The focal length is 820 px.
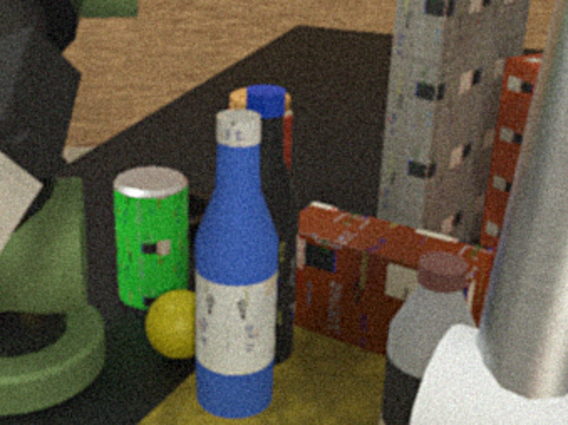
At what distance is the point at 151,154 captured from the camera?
1.135m

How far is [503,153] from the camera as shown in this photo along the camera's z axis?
816 mm

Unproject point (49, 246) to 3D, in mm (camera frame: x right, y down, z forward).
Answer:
(-169, 25, 588)

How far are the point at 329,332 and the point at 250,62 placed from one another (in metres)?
0.995

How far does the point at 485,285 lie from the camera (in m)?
0.690

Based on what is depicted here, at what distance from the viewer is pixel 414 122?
764 mm

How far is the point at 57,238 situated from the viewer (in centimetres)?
59.0

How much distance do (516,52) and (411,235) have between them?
285 millimetres

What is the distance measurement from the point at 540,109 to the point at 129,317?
50.5 centimetres

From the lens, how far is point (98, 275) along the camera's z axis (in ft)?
2.690

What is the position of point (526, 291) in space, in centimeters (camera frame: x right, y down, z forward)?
(9.9, 3.2, 33.2)

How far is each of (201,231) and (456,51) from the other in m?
0.320

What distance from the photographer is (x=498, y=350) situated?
1.120 ft

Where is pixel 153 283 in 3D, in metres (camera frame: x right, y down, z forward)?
(-0.119, 0.065, 0.745)

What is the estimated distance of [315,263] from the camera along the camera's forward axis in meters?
0.707

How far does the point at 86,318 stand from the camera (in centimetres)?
68.1
